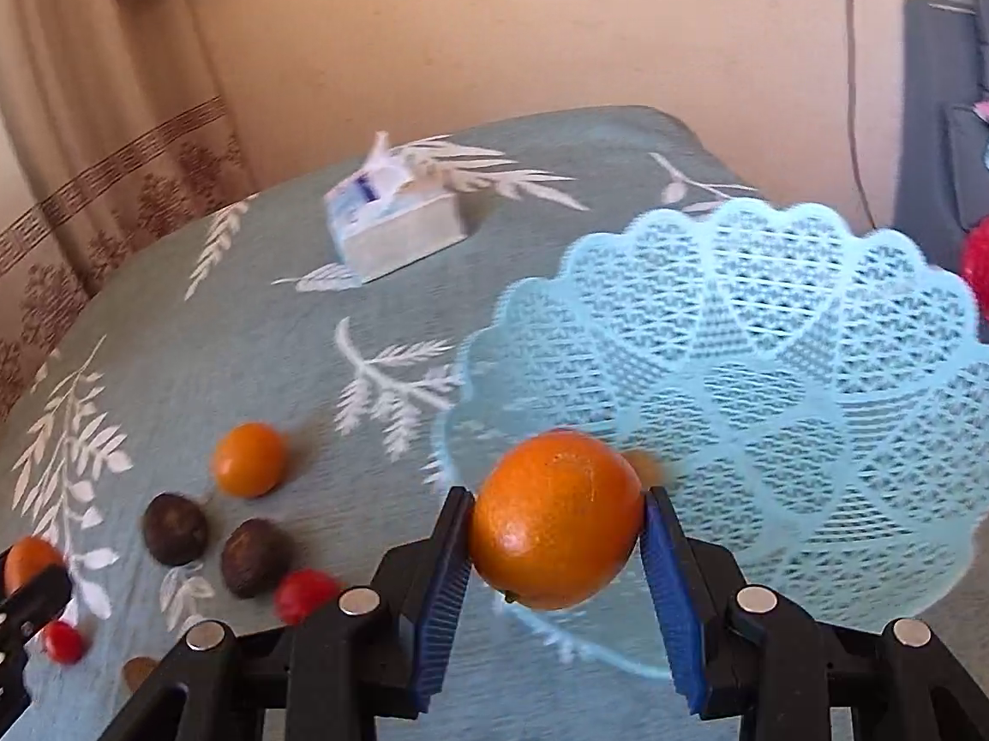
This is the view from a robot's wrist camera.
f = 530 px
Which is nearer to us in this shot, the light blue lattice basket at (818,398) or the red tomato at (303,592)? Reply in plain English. Of the light blue lattice basket at (818,398) and the red tomato at (303,592), the lower depth value goes to the red tomato.
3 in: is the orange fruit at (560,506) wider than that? No
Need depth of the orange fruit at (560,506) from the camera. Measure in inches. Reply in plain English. The orange fruit at (560,506) is at a depth of 4.1 in.
